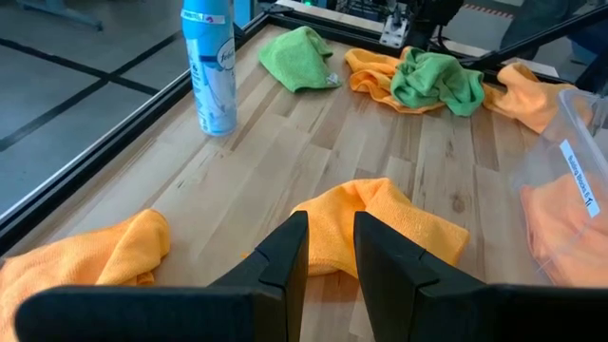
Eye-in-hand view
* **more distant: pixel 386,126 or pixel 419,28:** pixel 419,28
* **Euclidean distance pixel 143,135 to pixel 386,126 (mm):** 392
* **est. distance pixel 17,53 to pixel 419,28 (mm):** 2596
